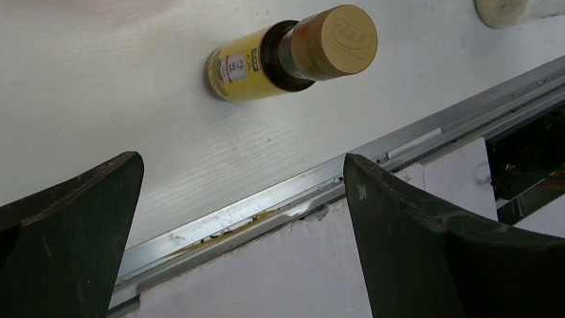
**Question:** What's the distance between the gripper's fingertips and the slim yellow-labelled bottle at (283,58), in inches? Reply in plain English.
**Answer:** It's 2.2 inches.

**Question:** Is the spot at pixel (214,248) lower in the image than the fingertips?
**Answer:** Yes.

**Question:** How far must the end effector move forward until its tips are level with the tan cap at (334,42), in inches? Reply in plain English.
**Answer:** The tan cap at (334,42): 1.3 inches.

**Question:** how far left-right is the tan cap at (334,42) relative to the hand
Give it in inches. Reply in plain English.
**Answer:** 1.4 inches right, roughly.

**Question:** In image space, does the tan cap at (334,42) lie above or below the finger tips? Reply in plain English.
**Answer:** The tan cap at (334,42) appears above the finger tips in the camera image.

